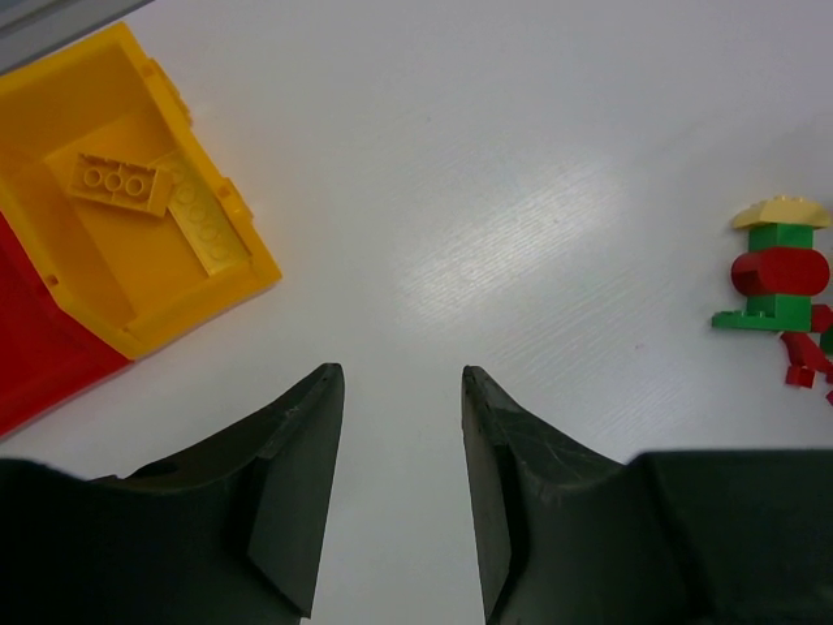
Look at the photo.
Which side border of the image, right or left, has less space between it and the pale yellow lego @ (799,211)? Return JSON. Answer: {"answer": "right"}
Seen from the camera, would moving leftward make the gripper's sideways miss of the pale yellow lego @ (799,211) worse? Return JSON. Answer: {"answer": "yes"}
